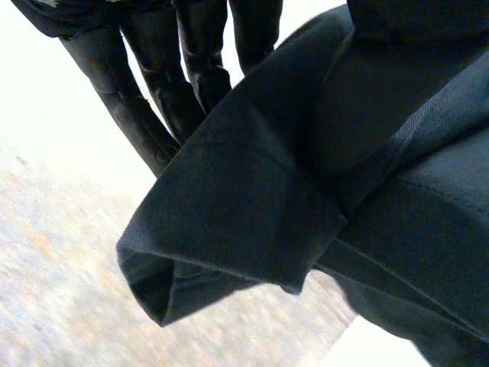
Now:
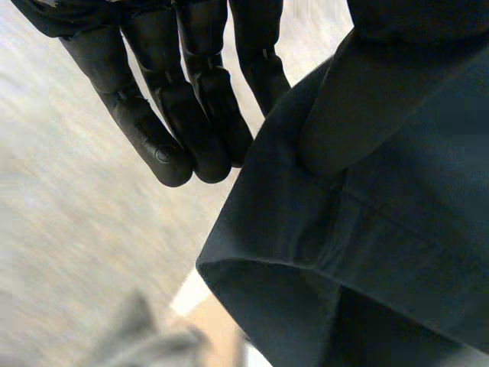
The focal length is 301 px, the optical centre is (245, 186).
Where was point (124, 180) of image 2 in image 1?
[230, 307]
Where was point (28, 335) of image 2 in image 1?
out of view
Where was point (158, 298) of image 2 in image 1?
out of view
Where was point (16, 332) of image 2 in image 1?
out of view
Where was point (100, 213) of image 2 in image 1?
[202, 336]
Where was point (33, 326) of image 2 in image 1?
out of view
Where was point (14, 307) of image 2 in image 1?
out of view
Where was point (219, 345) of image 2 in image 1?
out of view
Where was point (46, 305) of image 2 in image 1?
out of view
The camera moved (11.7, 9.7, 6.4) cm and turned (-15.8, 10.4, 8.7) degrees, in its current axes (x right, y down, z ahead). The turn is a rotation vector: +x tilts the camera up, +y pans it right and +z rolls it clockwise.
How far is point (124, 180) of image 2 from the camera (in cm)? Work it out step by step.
Match in image 1: (230, 307)
Lens distortion: small
With the camera's turn undone = (230, 307) rotated by (15.8, -10.4, -8.7) degrees = (189, 225)
Disparity in x = 189 - 124 = 65 px
Pixels from centre = 189 - 245 = -56 px
Depth = (focal length * move right - pixels from centre * move ahead) / disparity = (301 * 11.7 - (-56) * 6.4) / 65 = (3521.7 - (-358.4)) / 65 = 3880.1 / 65 = 59.7 cm
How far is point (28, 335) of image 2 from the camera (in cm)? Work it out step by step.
Match in image 1: out of view, so can't triangulate
Estimated depth: about 55.5 cm
